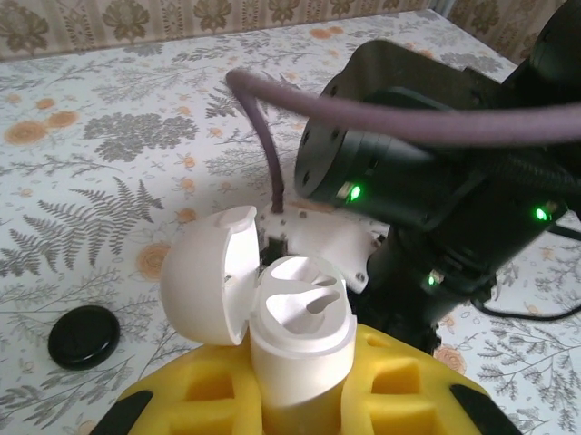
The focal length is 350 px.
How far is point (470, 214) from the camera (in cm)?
16.3
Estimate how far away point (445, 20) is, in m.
0.783
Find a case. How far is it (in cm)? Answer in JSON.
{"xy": [300, 339], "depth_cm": 6.1}
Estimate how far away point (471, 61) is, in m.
0.678
